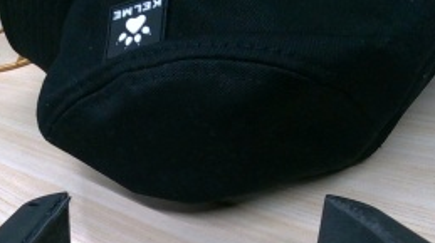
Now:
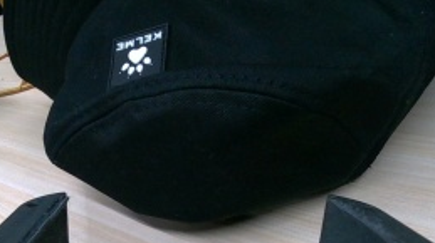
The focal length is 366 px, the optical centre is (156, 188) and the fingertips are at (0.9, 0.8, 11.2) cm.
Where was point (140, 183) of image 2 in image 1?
[137, 161]
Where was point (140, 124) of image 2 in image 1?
[137, 98]
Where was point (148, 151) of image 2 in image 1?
[146, 127]
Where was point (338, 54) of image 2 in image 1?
[353, 22]
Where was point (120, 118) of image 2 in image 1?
[116, 91]
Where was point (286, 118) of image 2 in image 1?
[294, 91]
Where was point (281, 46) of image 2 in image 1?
[290, 12]
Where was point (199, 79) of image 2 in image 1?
[200, 49]
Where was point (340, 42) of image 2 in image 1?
[355, 9]
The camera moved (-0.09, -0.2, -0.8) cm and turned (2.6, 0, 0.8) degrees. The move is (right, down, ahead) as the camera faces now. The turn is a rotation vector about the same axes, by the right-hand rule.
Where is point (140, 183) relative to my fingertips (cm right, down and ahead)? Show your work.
In image 1: (137, 161)
Lens distortion: small
With the camera's turn undone = (137, 161) rotated by (-2.6, 0, -0.8) degrees = (137, 178)
Disparity in y = 178 - 183 = -5 px, too small to triangulate
Depth: about 16.1 cm
Right of the camera = (x - centre x) * depth / focal length = (140 - 156) * 16.1 / 366 = -0.7 cm
Down from the camera = (y - centre y) * depth / focal length = (183 - 188) * 16.1 / 366 = -0.2 cm
Offset = (right, down, depth) - fingertips = (-0.7, -0.2, 16.1) - (0.9, 0.8, 11.2) = (-1.6, -1.0, 4.9) cm
Between the fingers? no
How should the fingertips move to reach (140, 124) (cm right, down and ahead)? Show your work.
In image 1: (137, 98)
Lens distortion: small
With the camera's turn undone = (137, 98) rotated by (-2.6, 0, -0.8) degrees = (136, 116)
Disparity in y = 116 - 124 = -8 px, too small to triangulate
Depth: about 14.3 cm
Right of the camera = (x - centre x) * depth / focal length = (140 - 156) * 14.3 / 366 = -0.6 cm
Down from the camera = (y - centre y) * depth / focal length = (124 - 188) * 14.3 / 366 = -2.5 cm
Offset = (right, down, depth) - fingertips = (-0.6, -2.5, 14.3) - (0.9, 0.8, 11.2) = (-1.5, -3.3, 3.1) cm
Between the fingers? no
